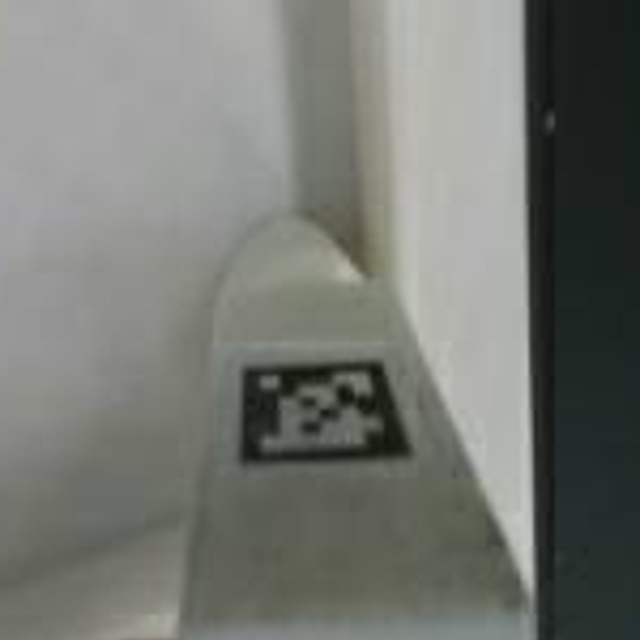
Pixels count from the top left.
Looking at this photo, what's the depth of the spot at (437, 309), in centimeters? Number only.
13.3
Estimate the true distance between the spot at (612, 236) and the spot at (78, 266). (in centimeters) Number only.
12.6
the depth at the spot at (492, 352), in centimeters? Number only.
13.7
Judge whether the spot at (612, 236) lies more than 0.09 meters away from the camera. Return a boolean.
True
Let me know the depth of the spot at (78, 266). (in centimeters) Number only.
14.2
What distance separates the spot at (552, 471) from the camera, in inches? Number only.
6.9
